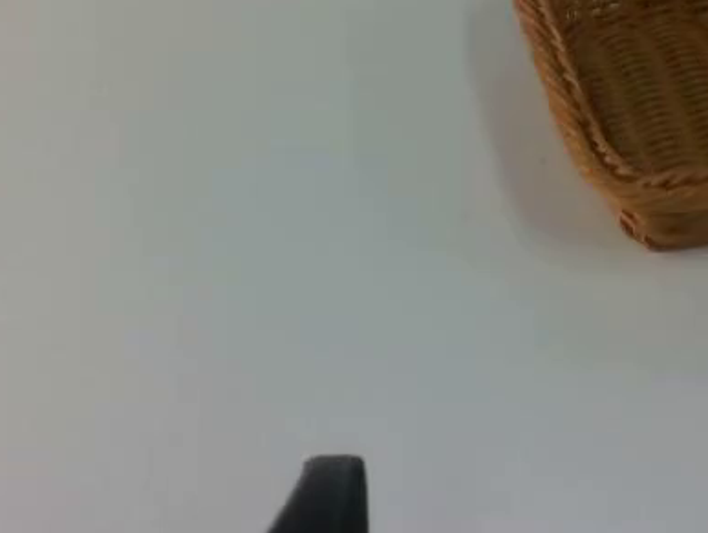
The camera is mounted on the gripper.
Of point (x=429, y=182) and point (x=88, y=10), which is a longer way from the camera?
Between point (x=429, y=182) and point (x=88, y=10), the object deeper in the scene is point (x=88, y=10).

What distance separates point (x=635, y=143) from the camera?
From the lens, point (x=635, y=143) is about 531 mm away.

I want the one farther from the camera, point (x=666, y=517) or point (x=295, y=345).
Out of point (x=666, y=517) and point (x=295, y=345), the one further from the camera is point (x=295, y=345).

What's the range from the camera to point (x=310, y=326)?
Relative to the camera, point (x=310, y=326) sits at a depth of 495 mm.

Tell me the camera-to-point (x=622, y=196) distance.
The distance from the camera to point (x=622, y=196) is 455 mm.

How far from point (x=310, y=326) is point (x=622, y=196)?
Between point (x=622, y=196) and point (x=310, y=326), the distance is 146 mm.

